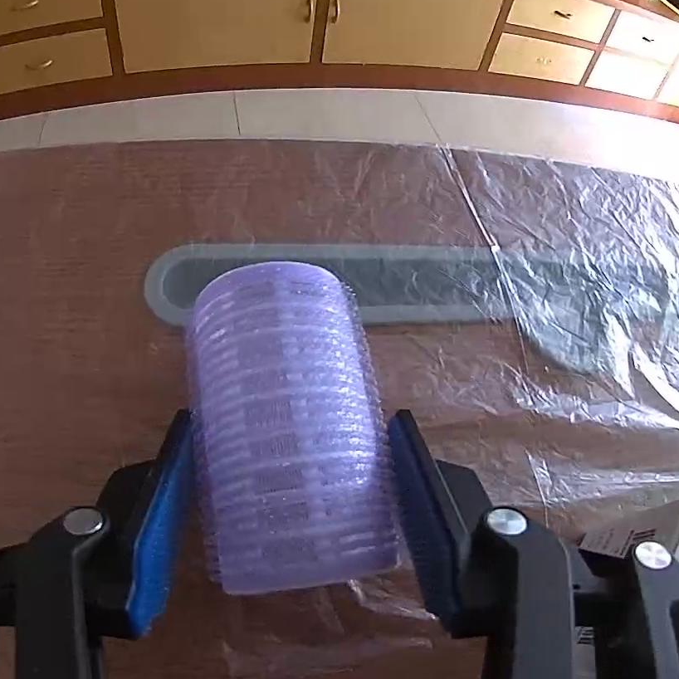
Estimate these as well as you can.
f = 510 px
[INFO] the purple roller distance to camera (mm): 99
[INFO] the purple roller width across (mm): 40
